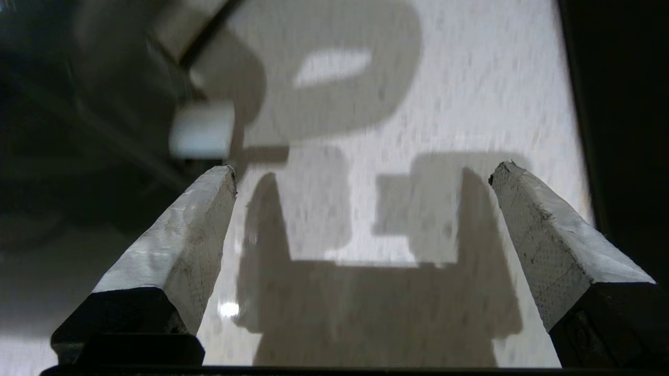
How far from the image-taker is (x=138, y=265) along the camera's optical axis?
77mm

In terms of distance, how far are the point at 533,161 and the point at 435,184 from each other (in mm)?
42

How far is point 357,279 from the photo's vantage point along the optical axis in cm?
13.3

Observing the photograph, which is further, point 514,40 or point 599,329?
point 514,40

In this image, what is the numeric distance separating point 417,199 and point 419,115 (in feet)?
0.134

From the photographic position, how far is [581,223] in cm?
8.8

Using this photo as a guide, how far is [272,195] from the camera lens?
14.8 cm

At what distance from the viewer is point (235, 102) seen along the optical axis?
16.7 cm

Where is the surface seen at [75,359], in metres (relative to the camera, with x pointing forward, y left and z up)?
(0.063, 0.048, -0.031)

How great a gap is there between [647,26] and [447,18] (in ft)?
0.289

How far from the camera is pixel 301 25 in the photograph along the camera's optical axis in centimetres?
18.1

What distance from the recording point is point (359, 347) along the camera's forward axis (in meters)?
0.124

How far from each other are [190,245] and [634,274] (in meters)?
0.102

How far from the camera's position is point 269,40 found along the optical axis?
17.9 centimetres

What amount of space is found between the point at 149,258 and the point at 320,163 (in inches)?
3.38

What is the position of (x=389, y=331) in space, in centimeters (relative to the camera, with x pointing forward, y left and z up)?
(12.5, -2.0, -5.2)

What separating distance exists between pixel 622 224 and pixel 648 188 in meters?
0.019

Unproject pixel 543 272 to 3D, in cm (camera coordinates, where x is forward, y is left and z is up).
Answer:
(9.1, -5.6, -2.2)

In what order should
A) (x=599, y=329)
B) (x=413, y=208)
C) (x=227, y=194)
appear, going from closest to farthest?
(x=599, y=329), (x=227, y=194), (x=413, y=208)

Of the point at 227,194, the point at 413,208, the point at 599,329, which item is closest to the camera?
the point at 599,329

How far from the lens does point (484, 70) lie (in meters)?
0.160

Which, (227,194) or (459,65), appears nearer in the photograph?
(227,194)
